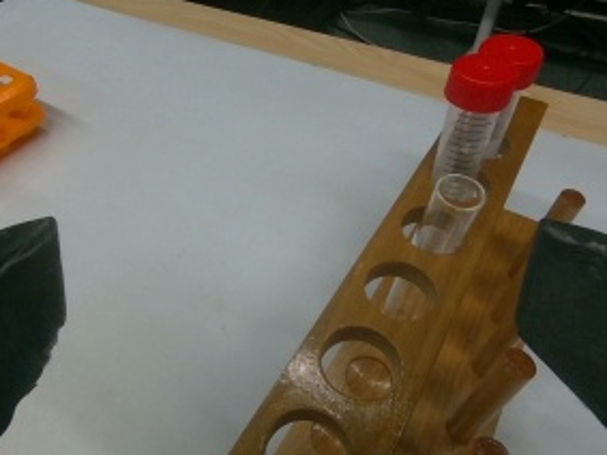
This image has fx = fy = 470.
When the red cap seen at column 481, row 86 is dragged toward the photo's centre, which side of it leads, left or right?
Left

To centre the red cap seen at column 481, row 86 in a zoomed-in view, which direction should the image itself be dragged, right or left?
Left

